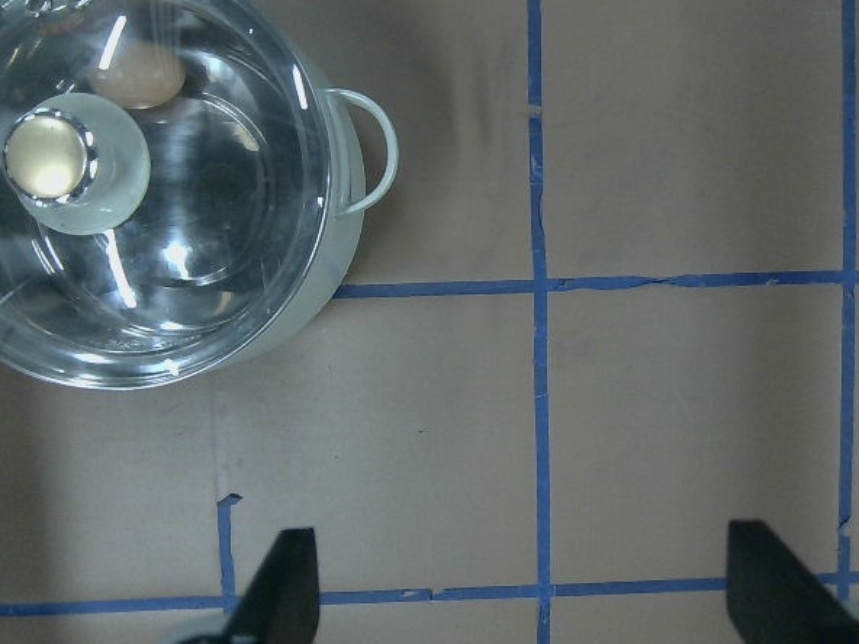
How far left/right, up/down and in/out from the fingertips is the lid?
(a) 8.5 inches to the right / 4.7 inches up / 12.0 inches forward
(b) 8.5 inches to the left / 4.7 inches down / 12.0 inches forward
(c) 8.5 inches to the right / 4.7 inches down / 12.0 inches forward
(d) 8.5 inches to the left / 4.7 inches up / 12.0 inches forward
d
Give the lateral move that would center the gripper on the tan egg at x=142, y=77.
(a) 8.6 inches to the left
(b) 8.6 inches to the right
a
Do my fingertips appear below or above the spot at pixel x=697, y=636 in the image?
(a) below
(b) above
b
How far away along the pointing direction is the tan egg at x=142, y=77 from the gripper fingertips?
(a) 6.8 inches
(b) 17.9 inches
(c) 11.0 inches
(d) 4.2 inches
c
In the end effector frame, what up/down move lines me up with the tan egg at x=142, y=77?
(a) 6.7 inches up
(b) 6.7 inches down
a
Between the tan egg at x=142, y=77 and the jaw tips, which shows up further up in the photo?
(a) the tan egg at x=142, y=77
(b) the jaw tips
a
